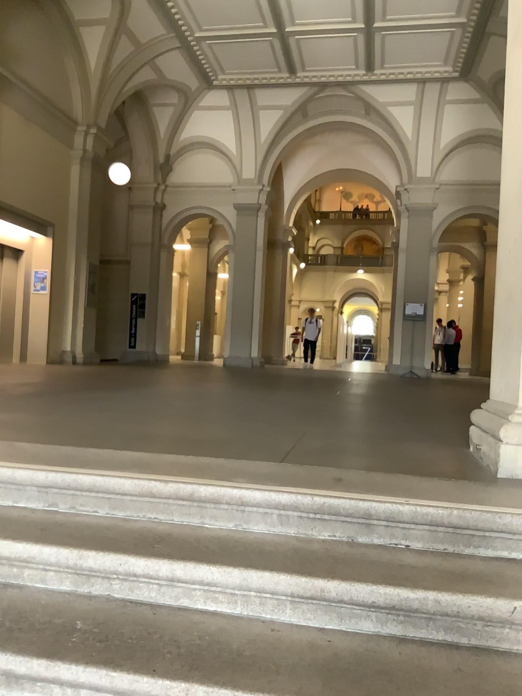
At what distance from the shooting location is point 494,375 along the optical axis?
267 cm

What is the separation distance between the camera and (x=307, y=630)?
1.57m

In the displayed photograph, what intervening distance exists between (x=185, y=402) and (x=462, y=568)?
2890mm

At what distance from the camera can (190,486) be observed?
1978 mm

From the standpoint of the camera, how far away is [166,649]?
1448 mm

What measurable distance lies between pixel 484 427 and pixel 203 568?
1657 millimetres

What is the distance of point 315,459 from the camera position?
2.46 metres

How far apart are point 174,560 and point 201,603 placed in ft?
0.47

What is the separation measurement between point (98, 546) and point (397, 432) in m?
2.01

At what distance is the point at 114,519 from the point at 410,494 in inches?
38.8

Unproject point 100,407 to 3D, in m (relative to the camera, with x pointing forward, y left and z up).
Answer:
(3.81, 1.04, -0.44)

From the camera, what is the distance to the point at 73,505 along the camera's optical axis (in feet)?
6.68

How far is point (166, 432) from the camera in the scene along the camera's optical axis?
9.73ft

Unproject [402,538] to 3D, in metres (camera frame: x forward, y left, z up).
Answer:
(1.84, -0.45, -0.62)

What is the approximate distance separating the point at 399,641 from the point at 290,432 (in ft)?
5.42

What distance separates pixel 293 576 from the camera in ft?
5.26

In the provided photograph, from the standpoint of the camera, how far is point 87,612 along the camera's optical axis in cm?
161

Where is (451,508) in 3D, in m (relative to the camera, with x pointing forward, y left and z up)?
(1.85, -0.61, -0.53)
